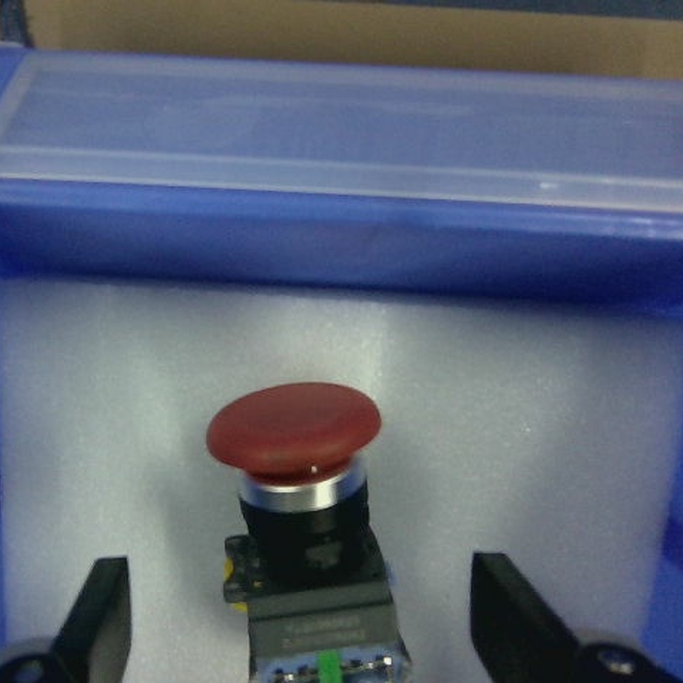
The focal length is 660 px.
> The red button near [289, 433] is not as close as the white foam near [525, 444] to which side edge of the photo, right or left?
Right.
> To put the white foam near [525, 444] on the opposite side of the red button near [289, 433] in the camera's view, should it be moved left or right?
Left.
